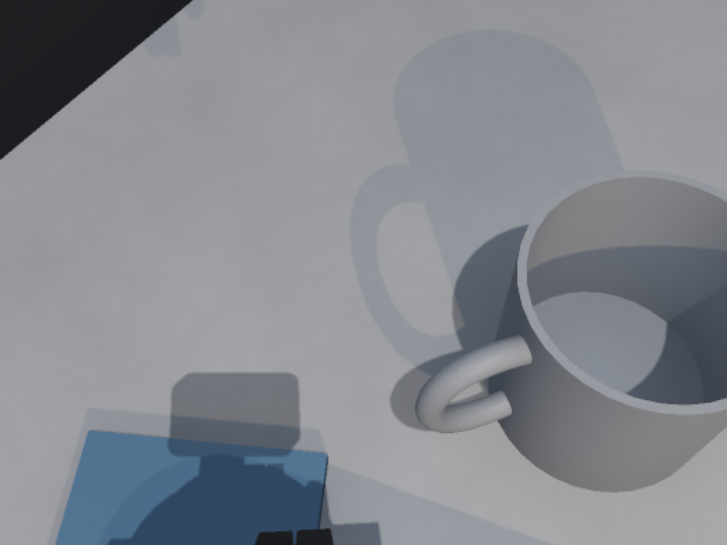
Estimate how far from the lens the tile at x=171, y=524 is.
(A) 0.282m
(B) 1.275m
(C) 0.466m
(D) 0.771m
(A) 0.282m
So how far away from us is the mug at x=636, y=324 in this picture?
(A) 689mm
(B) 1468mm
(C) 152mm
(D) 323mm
(D) 323mm
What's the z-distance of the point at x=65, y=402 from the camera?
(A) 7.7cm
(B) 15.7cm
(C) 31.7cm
(C) 31.7cm
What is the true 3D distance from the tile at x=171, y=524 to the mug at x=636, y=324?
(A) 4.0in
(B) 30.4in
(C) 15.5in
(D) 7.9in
(D) 7.9in
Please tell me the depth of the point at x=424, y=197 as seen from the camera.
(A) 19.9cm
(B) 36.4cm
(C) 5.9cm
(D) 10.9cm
(B) 36.4cm
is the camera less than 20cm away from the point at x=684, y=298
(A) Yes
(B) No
(B) No
